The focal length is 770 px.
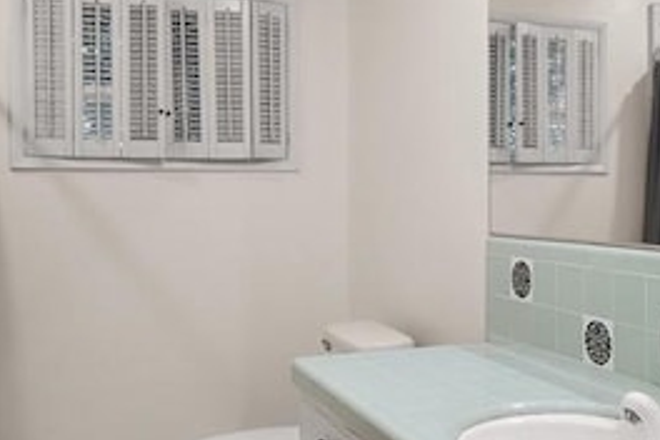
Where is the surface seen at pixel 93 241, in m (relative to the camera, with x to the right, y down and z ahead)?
(-0.89, 0.08, 3.05)

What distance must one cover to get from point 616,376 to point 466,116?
958 millimetres

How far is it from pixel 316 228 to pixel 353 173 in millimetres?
283

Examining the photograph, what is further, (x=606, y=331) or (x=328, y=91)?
(x=328, y=91)

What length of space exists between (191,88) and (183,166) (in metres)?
0.31

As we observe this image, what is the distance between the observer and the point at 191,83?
3.11 meters

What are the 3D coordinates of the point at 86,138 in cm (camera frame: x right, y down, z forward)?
(-91, -31, 300)

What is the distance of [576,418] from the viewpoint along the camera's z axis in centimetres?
151

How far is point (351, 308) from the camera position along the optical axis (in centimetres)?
332

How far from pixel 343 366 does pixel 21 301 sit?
1.62m

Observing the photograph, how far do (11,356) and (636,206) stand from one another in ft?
7.64

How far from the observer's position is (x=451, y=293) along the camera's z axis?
243cm

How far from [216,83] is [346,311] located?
1.10 m

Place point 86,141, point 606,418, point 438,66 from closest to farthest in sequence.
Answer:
point 606,418 → point 438,66 → point 86,141

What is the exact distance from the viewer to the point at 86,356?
3057 mm

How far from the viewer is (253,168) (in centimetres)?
322

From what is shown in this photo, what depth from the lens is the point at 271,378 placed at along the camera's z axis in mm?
3268

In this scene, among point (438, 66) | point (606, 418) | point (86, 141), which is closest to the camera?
point (606, 418)

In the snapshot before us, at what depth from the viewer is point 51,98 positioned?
2968mm

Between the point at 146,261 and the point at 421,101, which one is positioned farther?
the point at 146,261

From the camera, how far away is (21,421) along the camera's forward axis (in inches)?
118

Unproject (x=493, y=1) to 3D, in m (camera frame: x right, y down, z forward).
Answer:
(0.46, -0.61, 2.11)

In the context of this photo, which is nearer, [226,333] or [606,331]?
[606,331]
